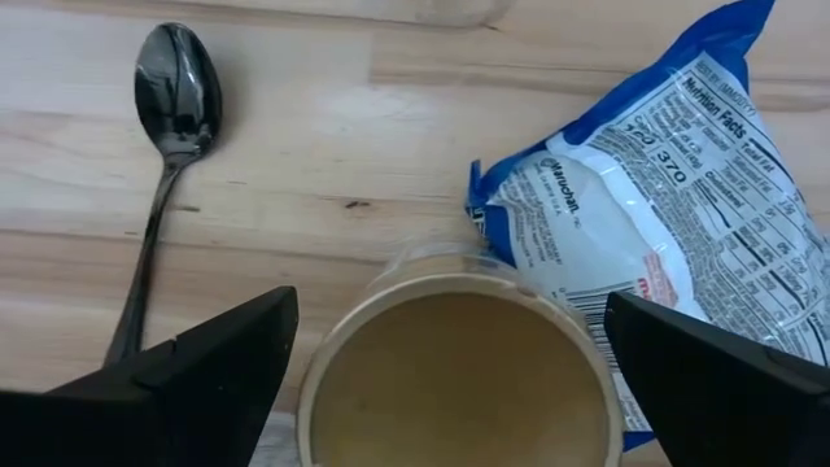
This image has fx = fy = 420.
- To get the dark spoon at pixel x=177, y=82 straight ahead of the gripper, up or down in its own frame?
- up
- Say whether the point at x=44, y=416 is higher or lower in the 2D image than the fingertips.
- lower
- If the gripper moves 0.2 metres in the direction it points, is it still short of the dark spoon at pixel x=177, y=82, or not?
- nope
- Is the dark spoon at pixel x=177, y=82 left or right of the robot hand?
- left
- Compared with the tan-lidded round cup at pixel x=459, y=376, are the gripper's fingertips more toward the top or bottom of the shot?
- top
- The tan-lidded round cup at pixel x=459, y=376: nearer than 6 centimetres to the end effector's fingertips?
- yep
